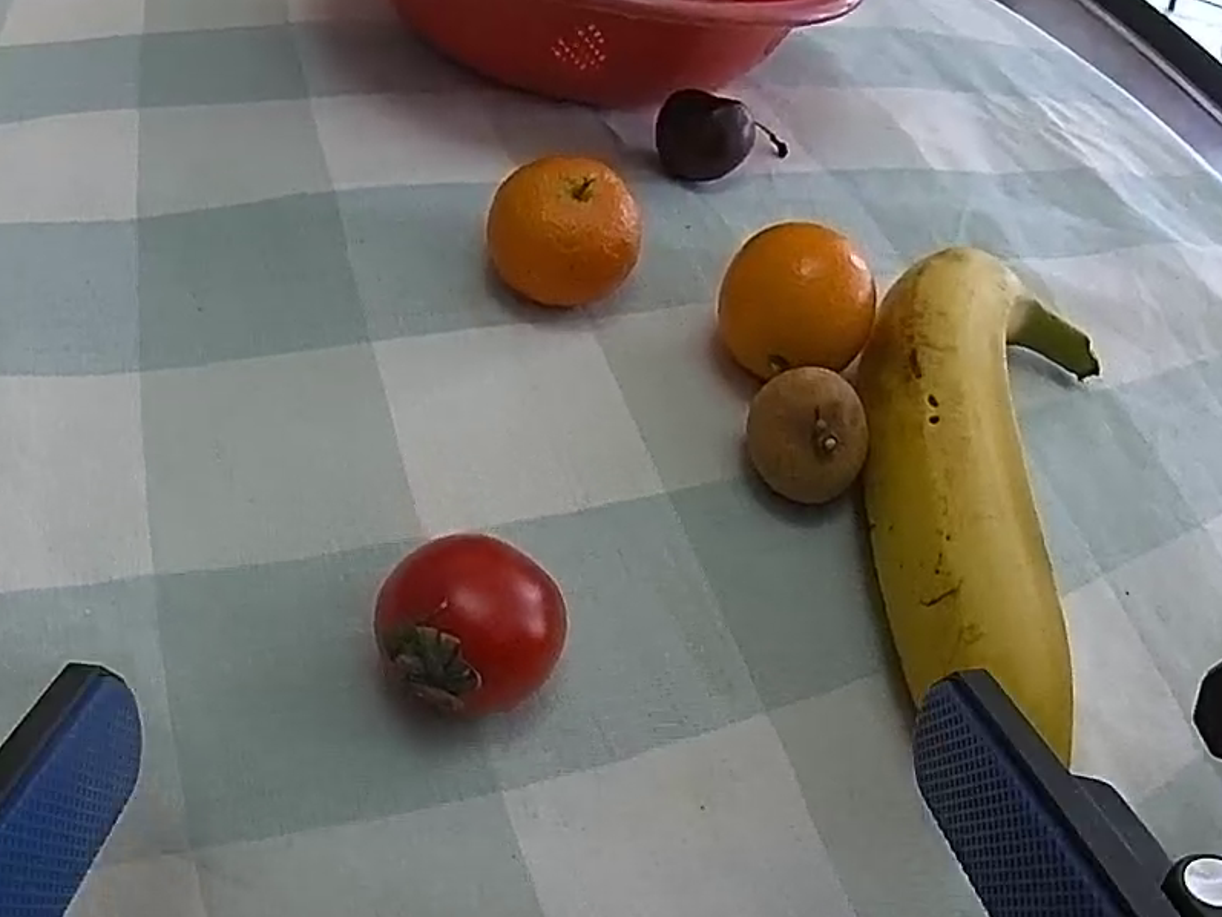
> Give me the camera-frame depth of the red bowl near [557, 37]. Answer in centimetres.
Approximately 27.6 centimetres.
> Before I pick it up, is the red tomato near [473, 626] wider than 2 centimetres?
Yes.
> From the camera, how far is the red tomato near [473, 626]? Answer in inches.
Approximately 6.2 inches.
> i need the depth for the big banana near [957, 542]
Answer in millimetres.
Approximately 178 millimetres.
